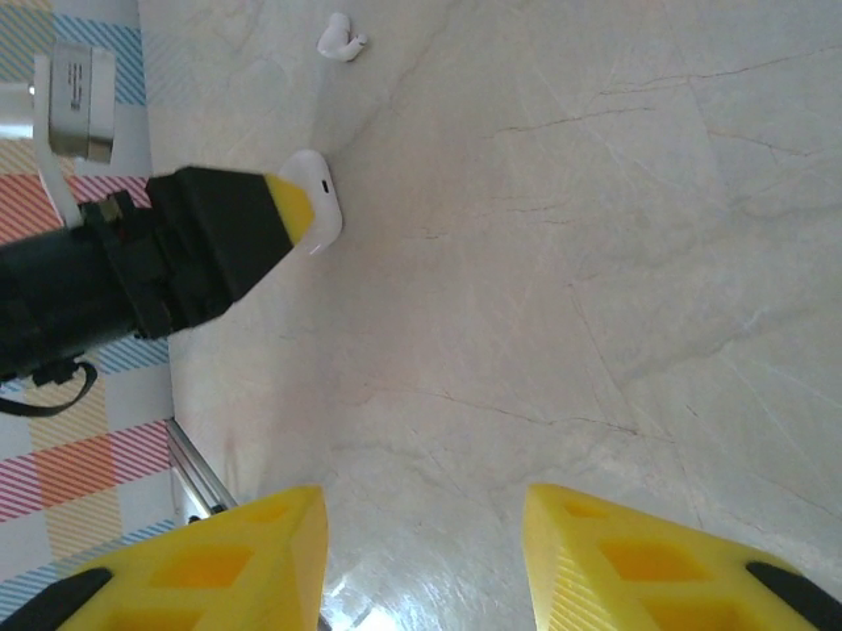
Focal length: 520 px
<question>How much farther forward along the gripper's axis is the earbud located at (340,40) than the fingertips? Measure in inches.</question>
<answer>9.6 inches</answer>
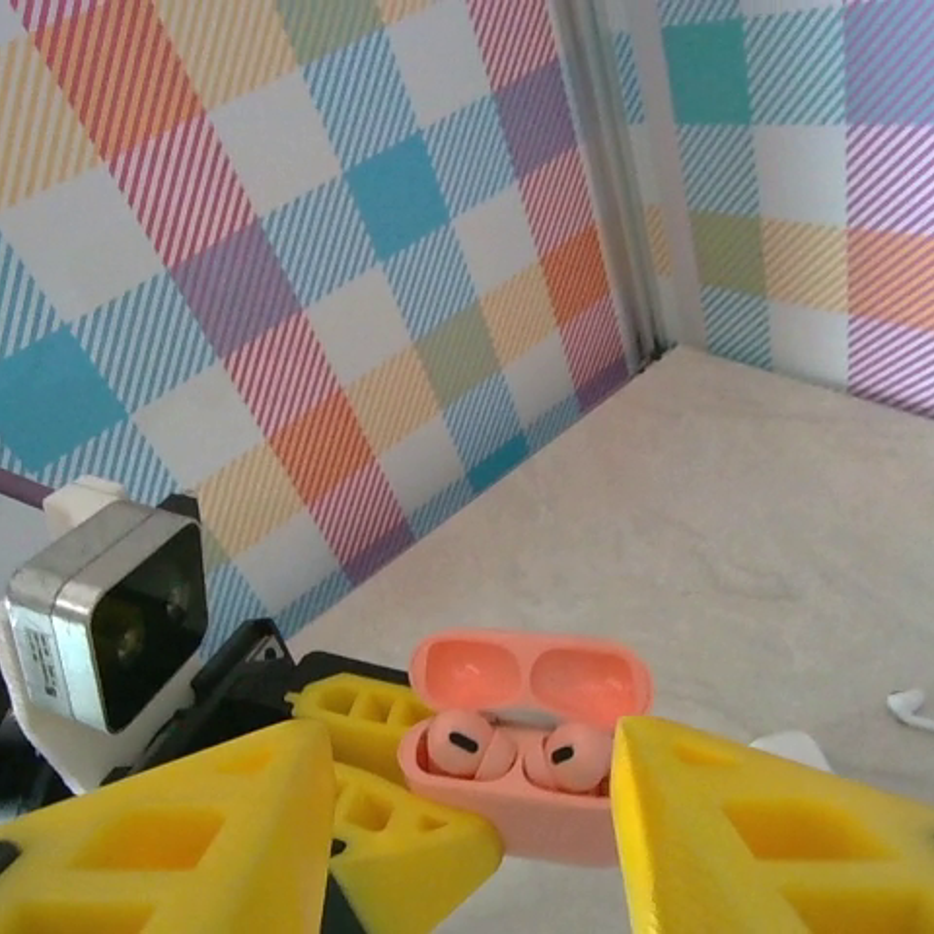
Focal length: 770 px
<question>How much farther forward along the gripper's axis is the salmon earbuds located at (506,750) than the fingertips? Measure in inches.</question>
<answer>2.5 inches</answer>
